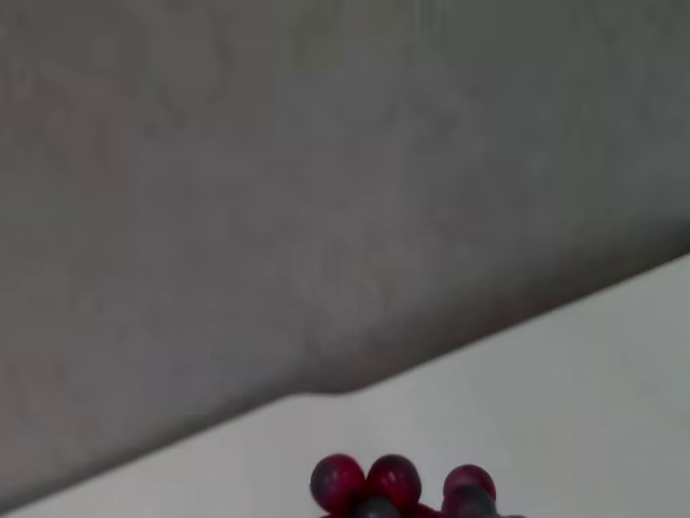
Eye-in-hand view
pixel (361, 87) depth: 362 millimetres.
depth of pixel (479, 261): 495 millimetres.
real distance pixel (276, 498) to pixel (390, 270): 170 millimetres.
